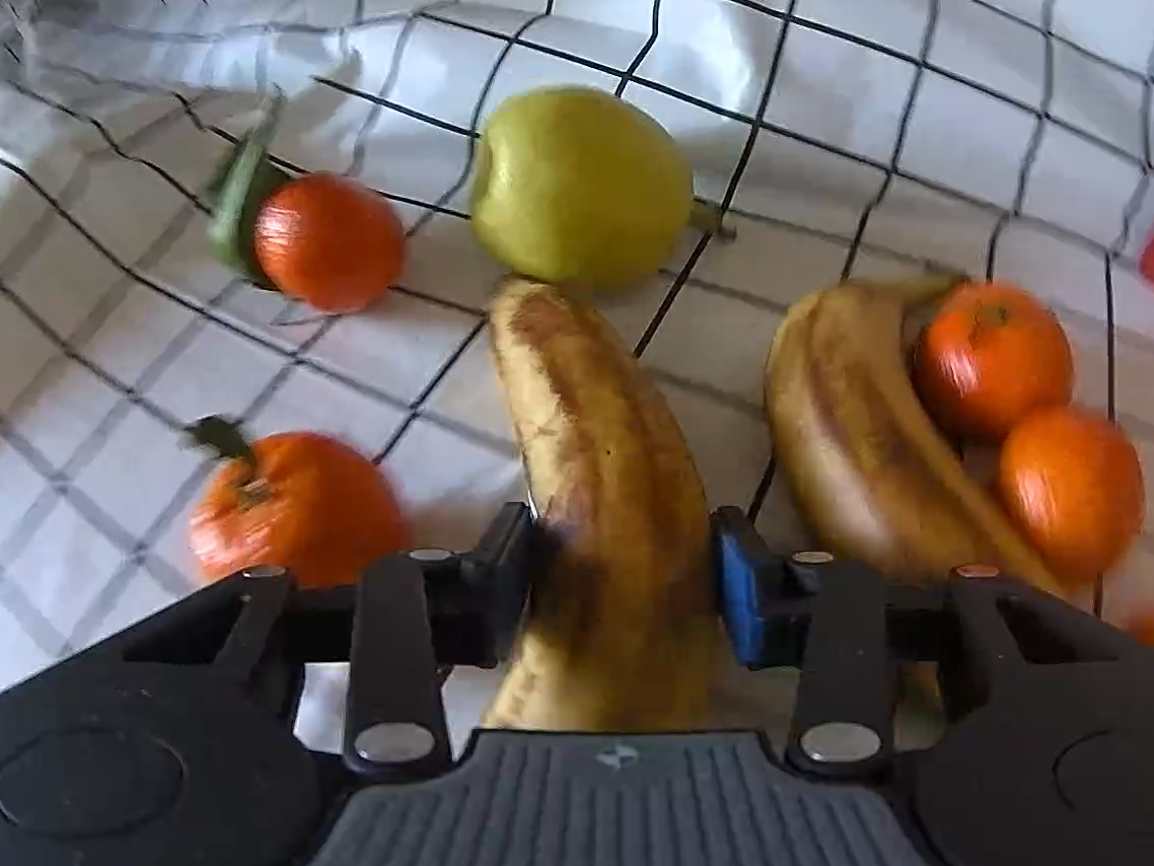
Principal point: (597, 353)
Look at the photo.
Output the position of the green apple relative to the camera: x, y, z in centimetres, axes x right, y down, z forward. (-1.2, -4.1, 19.7)
